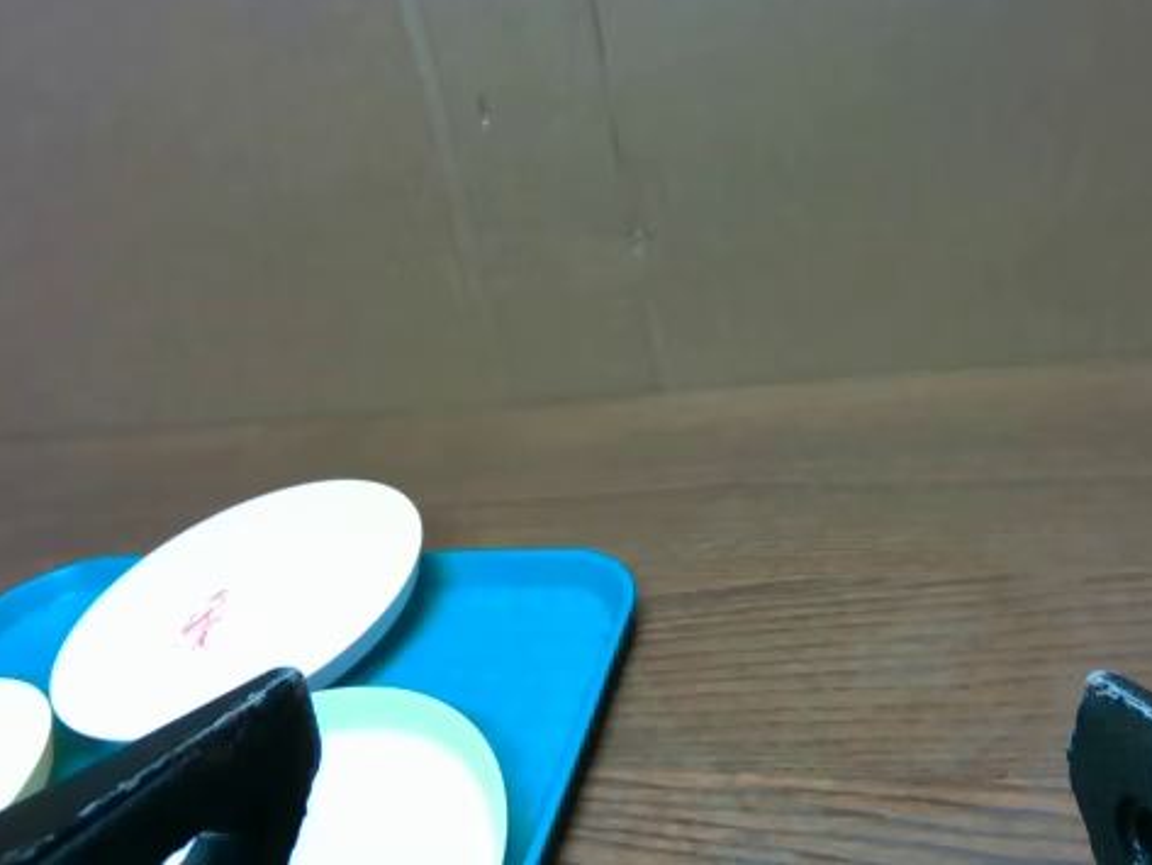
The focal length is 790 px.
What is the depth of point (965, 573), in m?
0.38
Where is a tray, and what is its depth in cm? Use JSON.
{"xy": [566, 627], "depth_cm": 39.0}
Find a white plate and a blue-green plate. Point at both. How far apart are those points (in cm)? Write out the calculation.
White plate: pixel (239, 605), depth ≈ 43.6 cm
Blue-green plate: pixel (405, 768), depth ≈ 31.9 cm
Gap across the image ≈ 14.0 cm
Depth gap = 43.6 − 31.9 = 11.7 cm
Total distance = √(gap across the image² + depth gap²) = √(14.0² + 11.7²) = 18.2 cm
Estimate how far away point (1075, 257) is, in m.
0.54
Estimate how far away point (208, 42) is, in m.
0.60
